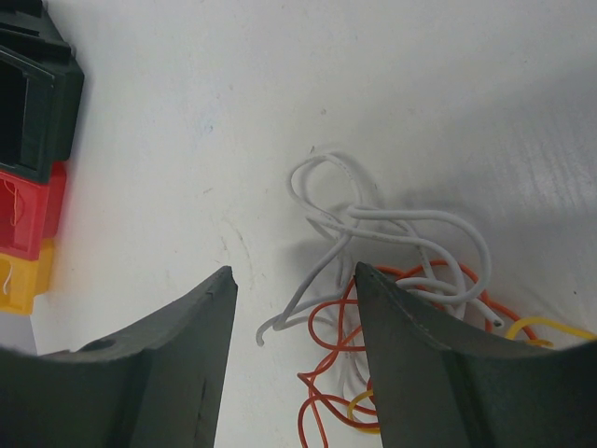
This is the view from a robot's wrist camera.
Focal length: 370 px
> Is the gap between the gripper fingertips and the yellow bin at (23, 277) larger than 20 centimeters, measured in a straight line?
Yes
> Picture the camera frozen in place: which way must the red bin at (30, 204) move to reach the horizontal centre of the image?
right
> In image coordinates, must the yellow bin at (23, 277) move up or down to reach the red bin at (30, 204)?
up
